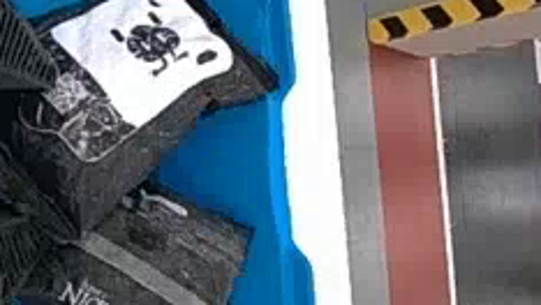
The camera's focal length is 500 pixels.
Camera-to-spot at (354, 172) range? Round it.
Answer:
The spot at (354, 172) sits about 2.2 m away.
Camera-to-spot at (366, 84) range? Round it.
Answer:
The spot at (366, 84) sits about 2.3 m away.
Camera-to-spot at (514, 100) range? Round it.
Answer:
The spot at (514, 100) sits about 5.0 m away.
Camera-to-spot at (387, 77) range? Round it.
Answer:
The spot at (387, 77) sits about 2.6 m away.
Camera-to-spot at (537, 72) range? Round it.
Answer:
The spot at (537, 72) sits about 6.2 m away.
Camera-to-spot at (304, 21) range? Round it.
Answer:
The spot at (304, 21) sits about 0.4 m away.
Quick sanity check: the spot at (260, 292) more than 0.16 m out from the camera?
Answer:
Yes.
